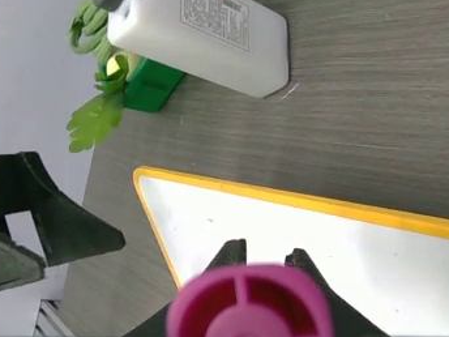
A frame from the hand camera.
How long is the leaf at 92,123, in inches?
close to 2.9 inches
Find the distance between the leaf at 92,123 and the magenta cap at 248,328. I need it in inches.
About 22.7 inches apart.
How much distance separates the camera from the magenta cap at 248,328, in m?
It's roughly 0.054 meters from the lens.
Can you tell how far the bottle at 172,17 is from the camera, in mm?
Roughly 391 millimeters from the viewpoint.
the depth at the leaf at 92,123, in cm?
The depth is 58.4 centimeters.
